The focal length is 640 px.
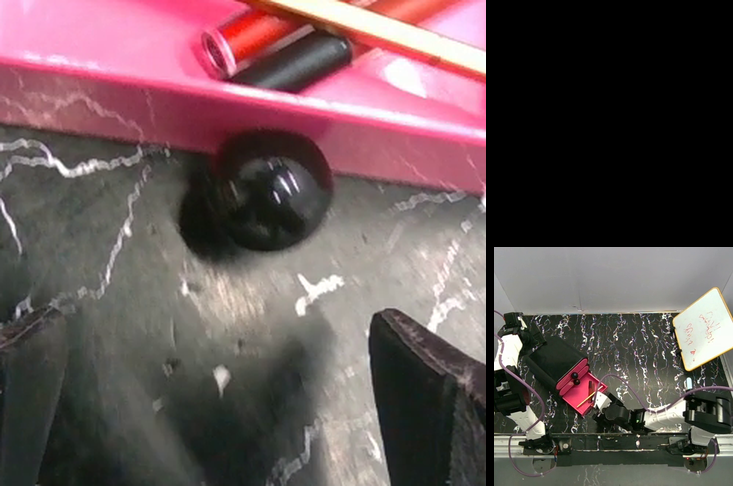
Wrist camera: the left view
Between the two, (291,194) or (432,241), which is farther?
(432,241)

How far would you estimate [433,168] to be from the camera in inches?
6.51

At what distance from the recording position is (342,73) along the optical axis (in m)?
0.176

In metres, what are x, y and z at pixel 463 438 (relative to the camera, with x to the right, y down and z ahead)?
(0.030, 0.027, 0.086)

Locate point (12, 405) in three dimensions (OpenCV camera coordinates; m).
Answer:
(-0.042, 0.030, 0.116)

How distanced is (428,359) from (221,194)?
0.062m

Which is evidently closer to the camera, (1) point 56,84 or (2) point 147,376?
(1) point 56,84

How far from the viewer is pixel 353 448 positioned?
171 mm

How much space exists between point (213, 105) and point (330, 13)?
0.045 m

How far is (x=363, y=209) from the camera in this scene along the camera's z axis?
18.2 cm

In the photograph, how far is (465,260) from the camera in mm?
186

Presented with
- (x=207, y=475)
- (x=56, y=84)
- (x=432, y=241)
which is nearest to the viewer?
(x=56, y=84)

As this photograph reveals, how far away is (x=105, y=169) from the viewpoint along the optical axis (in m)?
0.170

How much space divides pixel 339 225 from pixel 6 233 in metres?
0.089

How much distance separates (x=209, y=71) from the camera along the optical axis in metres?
0.169

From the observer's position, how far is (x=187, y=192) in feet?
0.568

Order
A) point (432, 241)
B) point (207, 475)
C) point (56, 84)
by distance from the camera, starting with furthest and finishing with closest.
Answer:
point (432, 241) → point (207, 475) → point (56, 84)

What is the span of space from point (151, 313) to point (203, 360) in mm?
18

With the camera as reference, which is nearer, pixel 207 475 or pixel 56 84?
pixel 56 84

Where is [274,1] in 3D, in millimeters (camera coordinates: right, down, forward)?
(8, -60, 159)

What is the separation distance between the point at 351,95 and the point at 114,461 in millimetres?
116

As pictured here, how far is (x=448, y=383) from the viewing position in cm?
9.5

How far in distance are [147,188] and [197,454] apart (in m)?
0.071
